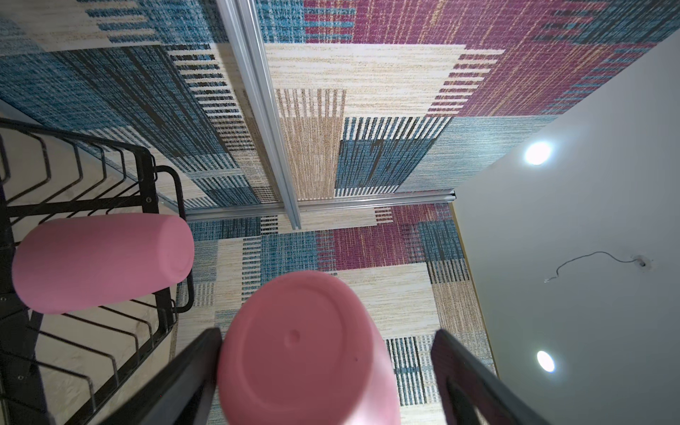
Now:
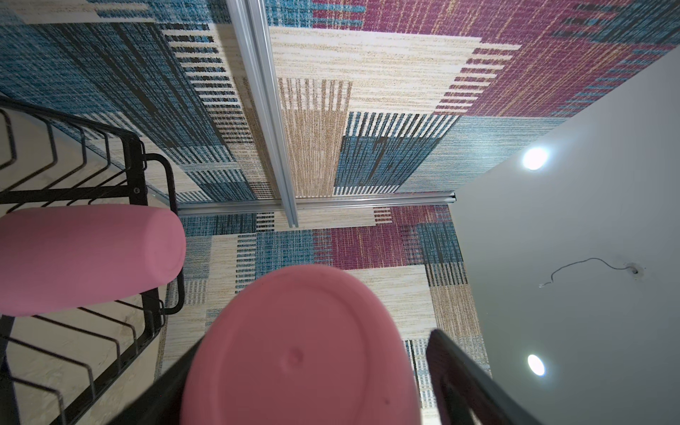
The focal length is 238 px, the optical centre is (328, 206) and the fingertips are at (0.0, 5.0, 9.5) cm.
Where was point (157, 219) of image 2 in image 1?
[168, 226]
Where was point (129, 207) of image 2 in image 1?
[142, 215]
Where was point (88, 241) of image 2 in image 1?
[109, 247]
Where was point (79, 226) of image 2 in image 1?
[99, 234]
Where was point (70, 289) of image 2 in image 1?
[96, 288]
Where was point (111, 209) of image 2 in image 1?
[127, 217]
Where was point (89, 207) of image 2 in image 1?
[107, 216]
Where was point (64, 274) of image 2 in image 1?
[90, 275]
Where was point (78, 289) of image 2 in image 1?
[101, 289]
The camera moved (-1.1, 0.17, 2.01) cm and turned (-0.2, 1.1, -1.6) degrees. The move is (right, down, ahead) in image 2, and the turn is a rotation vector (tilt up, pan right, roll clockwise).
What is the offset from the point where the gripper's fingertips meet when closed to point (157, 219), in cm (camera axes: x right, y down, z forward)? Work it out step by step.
Same point in image 1: (168, 226)
Lens distortion: small
With the camera's turn undone = (168, 226) rotated by (0.2, -1.1, 1.6) degrees = (161, 221)
Shift in x = 161 − 157 = 4 px, too small to triangulate
Depth by eye ≈ 18.9 cm
Right of the camera = (x − centre x) × depth / focal length = (157 − 328) × 18.9 / 238 = -13.6 cm
Down from the camera = (y − centre y) × depth / focal length = (219 − 206) × 18.9 / 238 = 1.0 cm
From the fingertips = (right, down, depth) − fingertips = (-13.6, 1.0, 18.9) − (0.0, 5.0, 9.5) = (-13.6, -4.0, 9.4) cm
Would the fingertips close on that exact spot? no
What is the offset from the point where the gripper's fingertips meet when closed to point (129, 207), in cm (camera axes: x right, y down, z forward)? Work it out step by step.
Same point in image 1: (142, 215)
Lens distortion: small
With the camera's turn undone = (142, 215) rotated by (0.2, -1.1, 1.6) degrees = (134, 209)
Shift in x = 134 − 129 = 5 px, too small to triangulate
Depth by eye ≈ 18.7 cm
Right of the camera = (x − centre x) × depth / focal length = (129 − 328) × 18.7 / 238 = -15.6 cm
Down from the camera = (y − centre y) × depth / focal length = (207 − 206) × 18.7 / 238 = 0.1 cm
From the fingertips = (right, down, depth) − fingertips = (-15.6, 0.1, 18.7) − (0.0, 5.0, 9.5) = (-15.6, -4.9, 9.2) cm
Would the fingertips close on that exact spot? no
